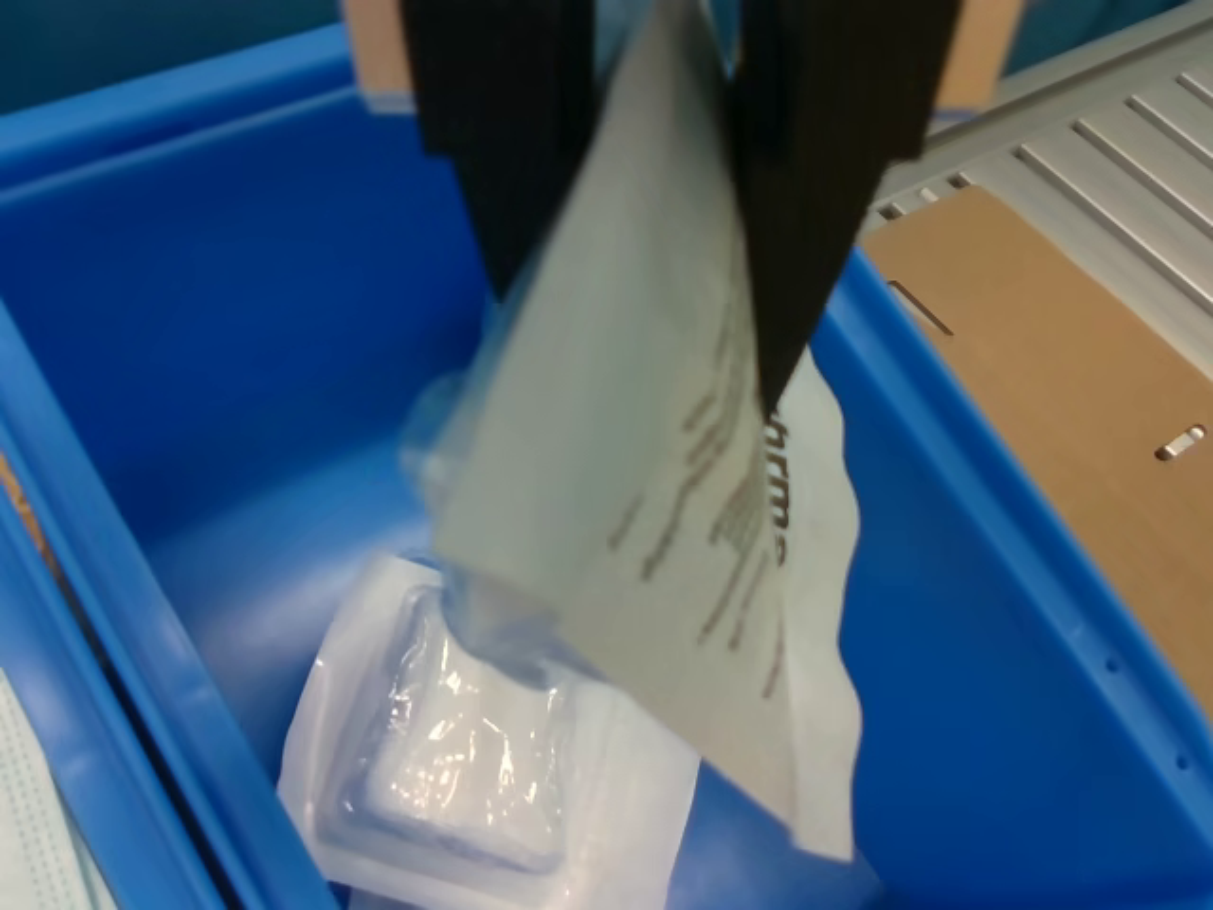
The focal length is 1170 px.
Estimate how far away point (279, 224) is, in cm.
23.6
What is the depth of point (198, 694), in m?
0.17
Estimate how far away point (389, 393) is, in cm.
31.8
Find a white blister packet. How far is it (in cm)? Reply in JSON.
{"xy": [444, 785], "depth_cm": 22.5}
